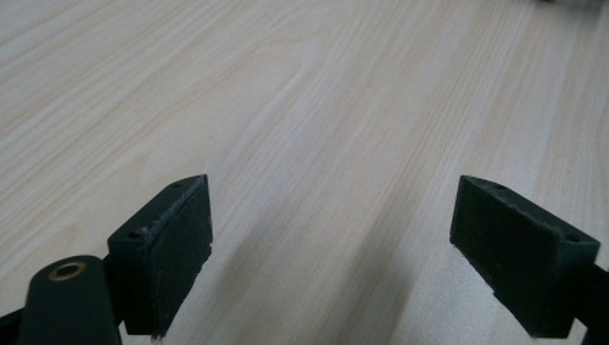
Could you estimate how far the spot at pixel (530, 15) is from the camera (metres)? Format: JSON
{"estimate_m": 0.192}
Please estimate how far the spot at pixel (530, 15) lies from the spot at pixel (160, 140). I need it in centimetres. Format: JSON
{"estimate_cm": 22.8}
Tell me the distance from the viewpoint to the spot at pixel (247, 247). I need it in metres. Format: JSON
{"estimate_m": 0.120}
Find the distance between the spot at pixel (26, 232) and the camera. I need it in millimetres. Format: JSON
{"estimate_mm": 120}
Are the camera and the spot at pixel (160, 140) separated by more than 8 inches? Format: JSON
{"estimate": false}
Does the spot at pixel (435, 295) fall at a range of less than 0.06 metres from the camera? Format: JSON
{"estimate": false}
